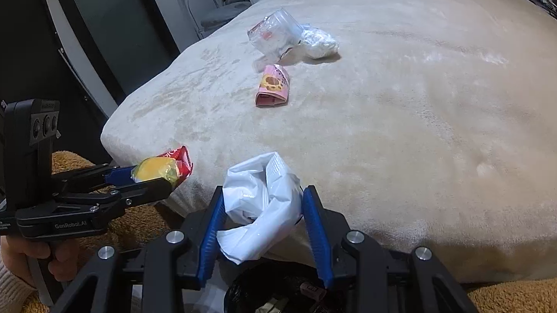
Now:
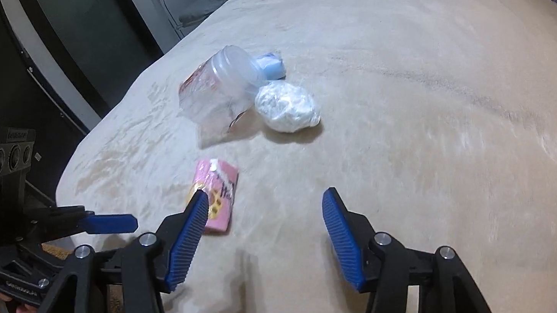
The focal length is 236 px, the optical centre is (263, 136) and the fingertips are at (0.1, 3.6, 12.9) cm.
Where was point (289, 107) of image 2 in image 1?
[321, 39]
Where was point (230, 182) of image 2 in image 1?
[286, 77]
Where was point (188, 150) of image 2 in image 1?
[248, 75]
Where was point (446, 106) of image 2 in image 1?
[416, 45]
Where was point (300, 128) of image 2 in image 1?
[327, 53]
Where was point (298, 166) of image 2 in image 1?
[329, 71]
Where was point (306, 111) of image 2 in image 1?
[332, 41]
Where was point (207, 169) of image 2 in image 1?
[272, 69]
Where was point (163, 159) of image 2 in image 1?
[227, 82]
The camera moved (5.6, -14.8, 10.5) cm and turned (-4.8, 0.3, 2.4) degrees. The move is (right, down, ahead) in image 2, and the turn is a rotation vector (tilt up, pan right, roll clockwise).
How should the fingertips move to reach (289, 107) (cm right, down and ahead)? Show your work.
Match in image 1: (321, 39)
Lens distortion: too large to triangulate
Depth by eye ~ 20.1 cm
Right of the camera = (x - centre x) * depth / focal length = (289 - 263) * 20.1 / 236 = 2.2 cm
Down from the camera = (y - centre y) * depth / focal length = (107 - 136) * 20.1 / 236 = -2.5 cm
From the fingertips = (right, down, depth) - fingertips = (2.2, -2.5, 20.1) - (0.1, 3.6, 12.9) = (2.1, -6.1, 7.2) cm
Would the fingertips close on that exact spot? no
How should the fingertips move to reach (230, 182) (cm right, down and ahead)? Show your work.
Match in image 1: (286, 77)
Lens distortion: small
Without the rotation = (286, 77) rotated by (4.8, -0.3, -2.4) degrees = (282, 55)
Disparity in y = 55 - 182 = -127 px
Pixels from centre = 55 - 136 = -81 px
Depth = (focal length * move down - pixels from centre * move ahead) / disparity = (236 * (-14.8) - (-81) * 10.5) / (-127) = (-3492.8 - (-850.5)) / (-127) = -2642.3 / (-127) = 20.8 cm
Right of the camera = (x - centre x) * depth / focal length = (230 - 263) * 20.8 / 236 = -2.9 cm
Down from the camera = (y - centre y) * depth / focal length = (182 - 136) * 20.8 / 236 = 4.1 cm
From the fingertips = (right, down, depth) - fingertips = (-2.9, 4.1, 20.8) - (0.1, 3.6, 12.9) = (-3.0, 0.5, 7.9) cm
Would the fingertips close on that exact spot? no
